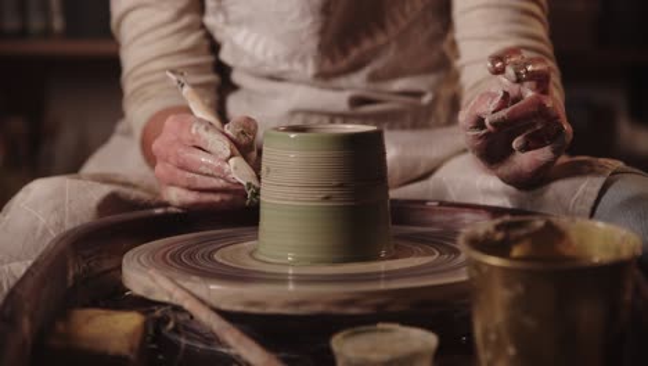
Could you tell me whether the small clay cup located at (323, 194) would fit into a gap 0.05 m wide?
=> no
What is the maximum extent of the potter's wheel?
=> roughly 0.29 m
